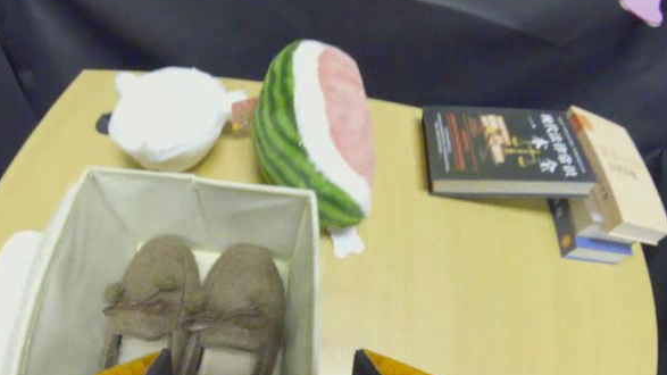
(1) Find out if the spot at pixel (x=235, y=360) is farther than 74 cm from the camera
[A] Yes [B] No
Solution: [B]
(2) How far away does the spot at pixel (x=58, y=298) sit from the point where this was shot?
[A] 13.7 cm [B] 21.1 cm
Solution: [B]
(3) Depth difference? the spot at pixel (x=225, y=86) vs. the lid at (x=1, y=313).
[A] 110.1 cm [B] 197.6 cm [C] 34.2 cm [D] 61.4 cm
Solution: [C]
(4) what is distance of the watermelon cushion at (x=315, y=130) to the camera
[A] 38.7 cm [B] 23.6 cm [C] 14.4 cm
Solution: [A]
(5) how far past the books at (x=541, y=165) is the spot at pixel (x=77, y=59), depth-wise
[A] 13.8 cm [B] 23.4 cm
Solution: [A]
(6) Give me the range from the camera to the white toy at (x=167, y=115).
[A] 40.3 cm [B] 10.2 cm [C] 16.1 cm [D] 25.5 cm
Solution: [A]
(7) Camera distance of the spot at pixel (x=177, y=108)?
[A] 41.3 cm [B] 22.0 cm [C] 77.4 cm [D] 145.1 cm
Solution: [A]
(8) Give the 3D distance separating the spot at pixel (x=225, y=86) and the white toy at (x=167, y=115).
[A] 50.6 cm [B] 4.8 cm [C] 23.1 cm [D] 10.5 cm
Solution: [C]
